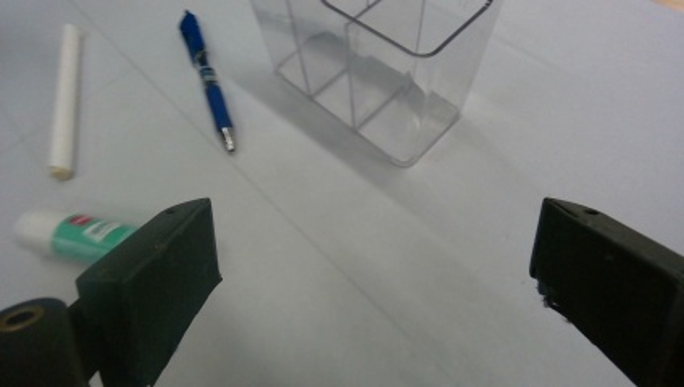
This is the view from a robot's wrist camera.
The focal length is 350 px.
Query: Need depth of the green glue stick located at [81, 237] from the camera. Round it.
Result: Around 0.18 m.
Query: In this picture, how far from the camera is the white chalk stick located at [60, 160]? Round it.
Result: Around 0.22 m.
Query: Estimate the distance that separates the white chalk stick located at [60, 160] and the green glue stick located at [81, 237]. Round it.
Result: Around 0.08 m.
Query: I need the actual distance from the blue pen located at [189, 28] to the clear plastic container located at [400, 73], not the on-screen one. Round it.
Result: Around 0.20 m.
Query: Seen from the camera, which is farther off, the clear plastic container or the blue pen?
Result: The blue pen.
